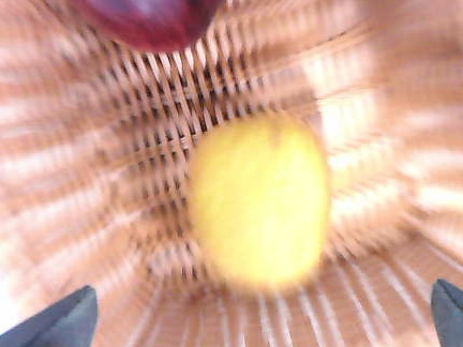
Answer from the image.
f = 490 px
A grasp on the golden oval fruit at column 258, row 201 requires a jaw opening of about 5.6 cm.
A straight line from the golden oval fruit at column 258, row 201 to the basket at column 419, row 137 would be 7.4 cm long.
